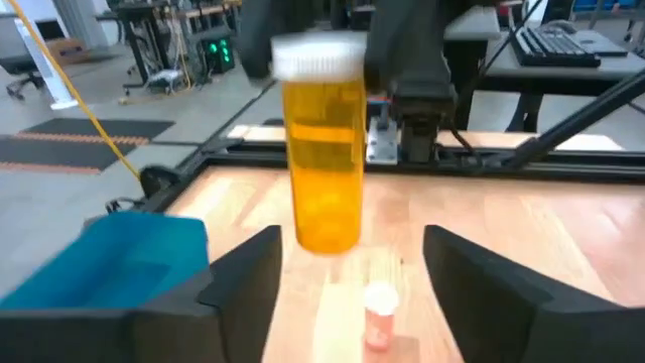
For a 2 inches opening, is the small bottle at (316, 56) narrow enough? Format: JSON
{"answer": true}
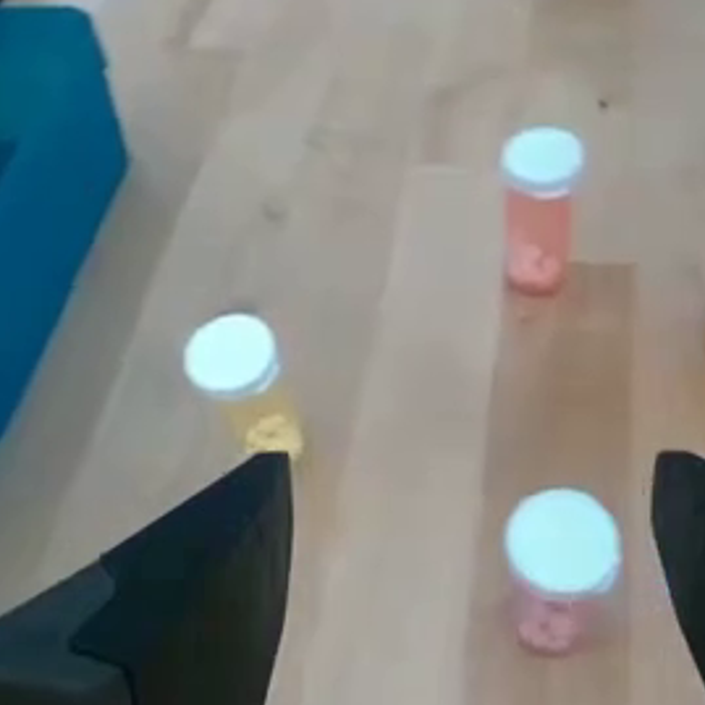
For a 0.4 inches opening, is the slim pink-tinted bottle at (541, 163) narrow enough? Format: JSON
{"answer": false}
